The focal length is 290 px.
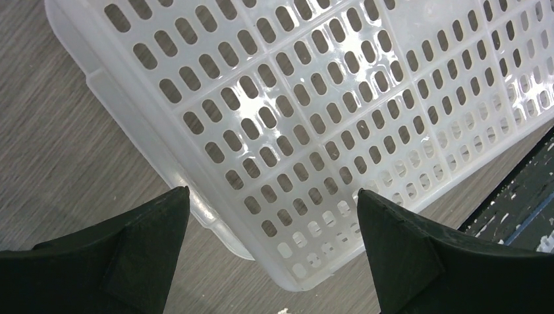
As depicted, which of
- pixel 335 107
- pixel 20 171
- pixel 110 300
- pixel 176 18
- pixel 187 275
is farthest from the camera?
pixel 187 275

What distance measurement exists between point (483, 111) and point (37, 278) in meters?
0.196

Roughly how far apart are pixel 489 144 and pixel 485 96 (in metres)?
0.028

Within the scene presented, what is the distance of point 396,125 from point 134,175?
0.188 metres

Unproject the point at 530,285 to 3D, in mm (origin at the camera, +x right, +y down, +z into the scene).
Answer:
(46, 23, 51)

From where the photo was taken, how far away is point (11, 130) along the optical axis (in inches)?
7.54

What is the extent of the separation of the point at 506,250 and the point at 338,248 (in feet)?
0.291

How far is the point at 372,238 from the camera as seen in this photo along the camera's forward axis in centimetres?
12.4

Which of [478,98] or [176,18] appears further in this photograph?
[478,98]

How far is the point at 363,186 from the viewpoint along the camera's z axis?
146 millimetres

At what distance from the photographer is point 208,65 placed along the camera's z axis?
11.6 centimetres

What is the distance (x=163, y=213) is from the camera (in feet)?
0.376

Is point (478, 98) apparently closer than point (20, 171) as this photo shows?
Yes

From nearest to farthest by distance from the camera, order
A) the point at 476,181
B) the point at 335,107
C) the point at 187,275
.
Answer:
the point at 335,107 < the point at 187,275 < the point at 476,181

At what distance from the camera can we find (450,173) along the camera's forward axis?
0.159 meters

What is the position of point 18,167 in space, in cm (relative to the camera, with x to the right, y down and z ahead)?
(-18.2, 0.7, 19.8)

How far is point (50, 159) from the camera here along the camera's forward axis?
0.201 m

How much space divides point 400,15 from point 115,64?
0.124 meters

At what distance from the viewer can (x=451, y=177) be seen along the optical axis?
0.523 feet

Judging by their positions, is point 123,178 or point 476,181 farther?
point 476,181

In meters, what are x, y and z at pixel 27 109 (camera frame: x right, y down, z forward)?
(-0.169, -0.032, 0.191)

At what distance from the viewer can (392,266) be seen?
0.339ft

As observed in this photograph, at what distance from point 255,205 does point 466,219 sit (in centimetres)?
28.4
